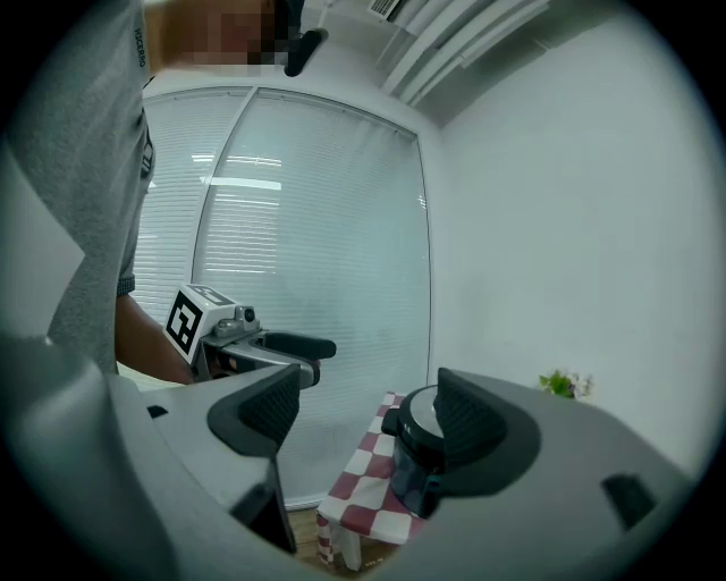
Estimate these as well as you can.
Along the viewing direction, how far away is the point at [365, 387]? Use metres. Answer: 0.725 metres
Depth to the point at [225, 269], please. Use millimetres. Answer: 530 millimetres
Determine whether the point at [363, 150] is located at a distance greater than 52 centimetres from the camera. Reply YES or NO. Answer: YES
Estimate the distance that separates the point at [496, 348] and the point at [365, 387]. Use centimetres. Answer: 73.2 centimetres
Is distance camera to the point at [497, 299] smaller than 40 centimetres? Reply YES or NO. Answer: NO
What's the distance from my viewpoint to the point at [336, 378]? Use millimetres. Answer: 674 millimetres
